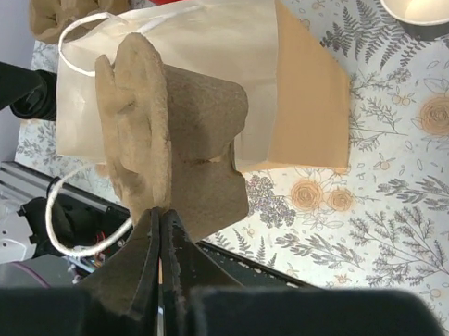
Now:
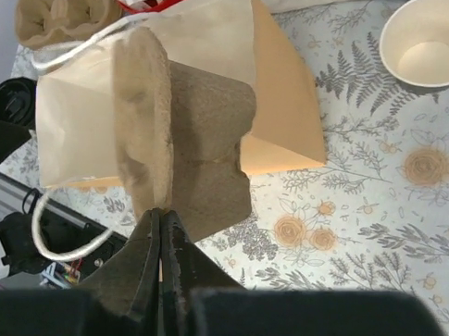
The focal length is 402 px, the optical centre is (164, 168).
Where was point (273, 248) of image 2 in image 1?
[291, 214]
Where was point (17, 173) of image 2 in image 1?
[40, 165]
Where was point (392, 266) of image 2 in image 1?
[414, 220]
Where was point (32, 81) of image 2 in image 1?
[50, 73]
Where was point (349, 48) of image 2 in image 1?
[354, 4]
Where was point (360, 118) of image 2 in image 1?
[370, 73]
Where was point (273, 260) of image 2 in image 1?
[291, 226]
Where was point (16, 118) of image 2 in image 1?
[34, 109]
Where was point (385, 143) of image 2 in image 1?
[398, 96]
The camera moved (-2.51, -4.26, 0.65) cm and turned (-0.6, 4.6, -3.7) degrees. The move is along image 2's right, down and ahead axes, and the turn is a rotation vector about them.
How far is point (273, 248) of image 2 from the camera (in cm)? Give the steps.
Same point in image 1: (291, 214)
Lens distortion: small
Corrected for the turn = (291, 214) rotated by (0.6, -4.6, 3.7) degrees = (253, 216)
Shift in y = 216 − 248 = -32 px
Pixels from centre = 216 − 168 = 48 px
Depth = (focal length × move down − pixels from centre × move ahead) ÷ shift = (402 × (-4.26) − 48 × 0.65) ÷ (-32) = (-1712.52 − 31.2) ÷ (-32) = -1743.72 ÷ (-32) = 54.5 cm
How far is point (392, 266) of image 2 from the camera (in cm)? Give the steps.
Same point in image 1: (414, 220)
Lens distortion: small
Corrected for the turn = (414, 220) rotated by (0.6, -4.6, 3.7) degrees = (367, 228)
Shift in y = 228 − 266 = -38 px
Pixels from centre = 228 − 168 = 60 px
Depth = (focal length × move down − pixels from centre × move ahead) ÷ shift = (402 × (-4.26) − 60 × 0.65) ÷ (-38) = (-1712.52 − 39) ÷ (-38) = -1751.52 ÷ (-38) = 46.1 cm
